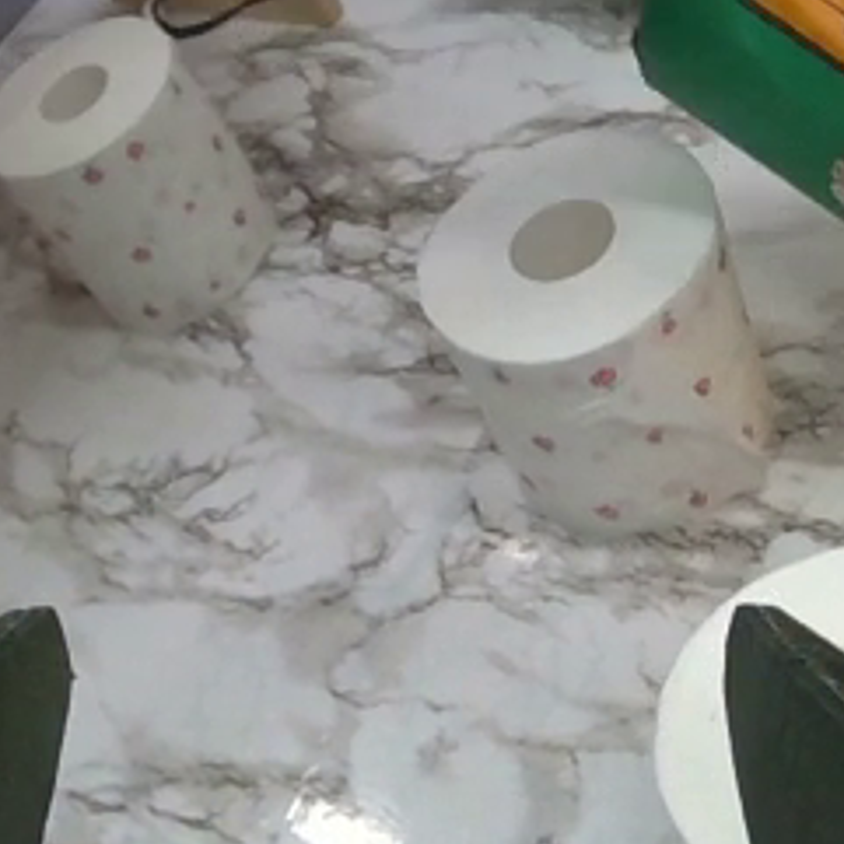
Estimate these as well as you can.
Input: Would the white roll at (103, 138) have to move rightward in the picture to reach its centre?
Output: yes
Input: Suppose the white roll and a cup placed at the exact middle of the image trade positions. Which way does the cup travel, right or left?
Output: left
